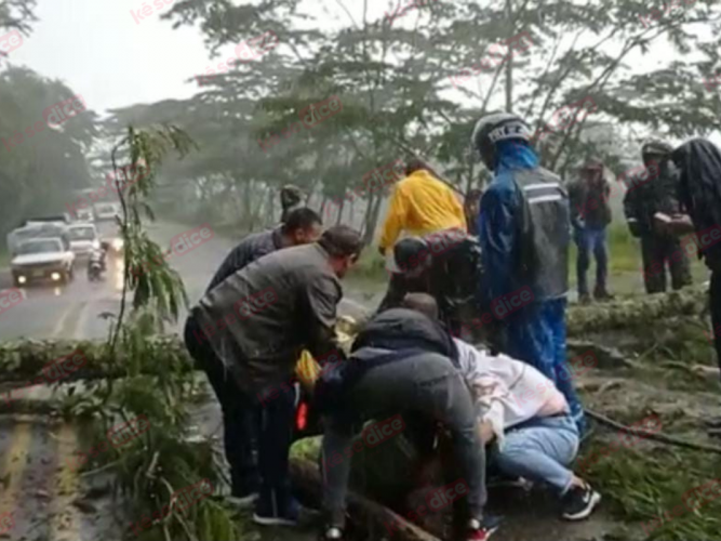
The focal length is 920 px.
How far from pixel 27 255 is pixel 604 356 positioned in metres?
19.9

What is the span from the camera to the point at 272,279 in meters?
4.57

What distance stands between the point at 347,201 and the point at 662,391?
18449mm

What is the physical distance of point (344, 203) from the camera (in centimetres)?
2586

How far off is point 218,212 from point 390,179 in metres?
24.8

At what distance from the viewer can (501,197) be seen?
520 cm

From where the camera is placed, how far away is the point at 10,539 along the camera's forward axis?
15.5 feet

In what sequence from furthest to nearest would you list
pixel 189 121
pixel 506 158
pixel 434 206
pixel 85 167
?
pixel 85 167
pixel 189 121
pixel 434 206
pixel 506 158

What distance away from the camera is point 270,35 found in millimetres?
19074

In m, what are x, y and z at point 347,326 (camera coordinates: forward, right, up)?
(6.44, -0.09, -0.39)

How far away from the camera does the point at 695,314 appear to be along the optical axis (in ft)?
29.8

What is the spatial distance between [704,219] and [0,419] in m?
5.30

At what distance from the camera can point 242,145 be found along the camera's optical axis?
31.1 meters

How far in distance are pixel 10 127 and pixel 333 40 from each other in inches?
867

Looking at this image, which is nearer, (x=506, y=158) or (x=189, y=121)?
(x=506, y=158)

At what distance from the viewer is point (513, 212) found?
17.0 feet

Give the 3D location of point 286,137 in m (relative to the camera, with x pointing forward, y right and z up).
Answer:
(19.87, -1.59, 2.86)

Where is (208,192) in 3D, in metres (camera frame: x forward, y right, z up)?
(42.24, -7.01, 3.60)

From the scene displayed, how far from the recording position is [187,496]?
15.1 feet

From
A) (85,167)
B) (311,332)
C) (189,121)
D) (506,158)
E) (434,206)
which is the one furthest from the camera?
(85,167)

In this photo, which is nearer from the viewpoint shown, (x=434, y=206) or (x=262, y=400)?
(x=262, y=400)

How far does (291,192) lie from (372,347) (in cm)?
260
